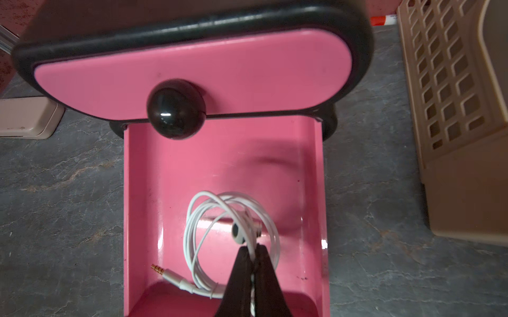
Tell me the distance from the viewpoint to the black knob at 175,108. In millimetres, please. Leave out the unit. 89
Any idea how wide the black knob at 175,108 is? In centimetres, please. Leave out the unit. 2.9
